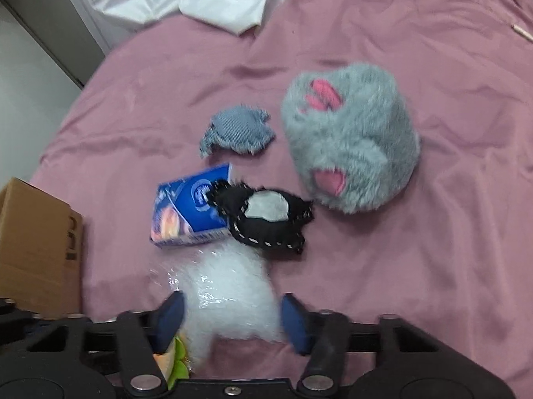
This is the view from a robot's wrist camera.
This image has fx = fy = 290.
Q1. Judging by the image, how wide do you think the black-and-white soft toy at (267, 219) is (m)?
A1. Close to 0.055m.

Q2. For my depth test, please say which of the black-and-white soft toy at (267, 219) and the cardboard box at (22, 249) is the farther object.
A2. The farther one is the cardboard box.

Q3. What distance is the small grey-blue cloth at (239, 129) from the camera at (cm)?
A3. Its depth is about 22.4cm.

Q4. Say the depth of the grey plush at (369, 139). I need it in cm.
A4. 12.7cm or so.

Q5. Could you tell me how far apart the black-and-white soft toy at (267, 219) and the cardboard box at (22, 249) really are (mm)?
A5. Somewhere around 201mm.

